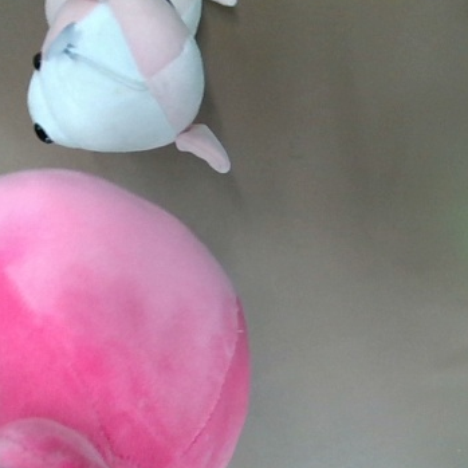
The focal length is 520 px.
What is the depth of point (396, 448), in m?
0.858
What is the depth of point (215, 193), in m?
0.524
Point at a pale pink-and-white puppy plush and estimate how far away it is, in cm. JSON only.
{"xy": [115, 86], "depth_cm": 29.7}
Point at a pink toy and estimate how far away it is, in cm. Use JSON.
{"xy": [74, 327], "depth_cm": 16.7}
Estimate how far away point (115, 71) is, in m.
0.294
